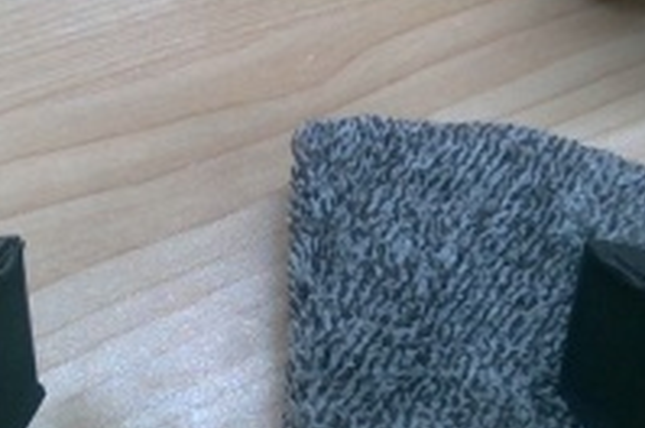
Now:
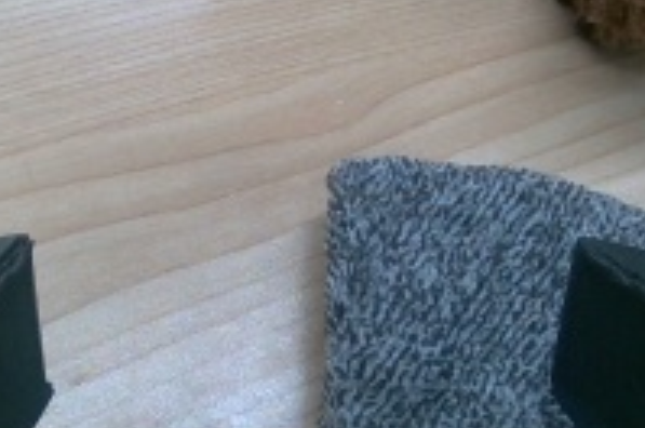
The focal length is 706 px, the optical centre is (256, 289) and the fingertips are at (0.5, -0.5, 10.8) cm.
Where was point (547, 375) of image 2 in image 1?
[539, 358]
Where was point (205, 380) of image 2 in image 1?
[162, 372]
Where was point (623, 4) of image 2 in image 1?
out of view
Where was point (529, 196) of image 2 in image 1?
[516, 155]
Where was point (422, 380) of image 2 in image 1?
[396, 367]
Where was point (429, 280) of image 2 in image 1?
[403, 254]
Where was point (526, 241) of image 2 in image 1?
[512, 206]
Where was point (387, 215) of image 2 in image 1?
[355, 182]
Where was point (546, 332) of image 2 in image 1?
[535, 306]
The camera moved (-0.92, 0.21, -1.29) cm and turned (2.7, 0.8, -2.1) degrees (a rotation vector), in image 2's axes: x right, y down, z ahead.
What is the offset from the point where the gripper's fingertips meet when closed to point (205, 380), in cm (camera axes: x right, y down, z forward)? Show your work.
Match in image 1: (162, 372)
Lens distortion: small
Without the rotation = (162, 372) rotated by (-2.7, -0.8, 2.1) degrees = (148, 402)
Parallax in x = 148 - 205 = -57 px
Pixels from centre = 148 - 256 = -108 px
Depth = (focal length * move right - pixels from centre * move ahead) / parallax = (706 * (-0.92) - (-108) * (-1.29)) / (-57) = (-649.52 - 139.32) / (-57) = -788.84 / (-57) = 13.8 cm
Right of the camera = (x - centre x) * depth / focal length = (205 - 256) * 13.8 / 706 = -1.0 cm
Down from the camera = (y - centre y) * depth / focal length = (380 - 289) * 13.8 / 706 = 1.8 cm
Offset = (right, down, depth) - fingertips = (-1.0, 1.8, 13.8) - (0.5, -0.5, 10.8) = (-1.5, 2.3, 3.0) cm
Would closing now pinch that exact spot? no
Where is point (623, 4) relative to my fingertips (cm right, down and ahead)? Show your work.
Match in image 1: out of view, so can't triangulate
Estimated depth ≈ 17.9 cm
Right of the camera = (x - centre x) * depth / focal length = (623 - 256) * 17.9 / 706 = 9.3 cm
Down from the camera = (y - centre y) * depth / focal length = (4 - 289) * 17.9 / 706 = -7.2 cm
Offset = (right, down, depth) - fingertips = (9.3, -7.2, 17.9) - (0.5, -0.5, 10.8) = (8.8, -6.7, 7.1) cm
Would closing now pinch that exact spot? no
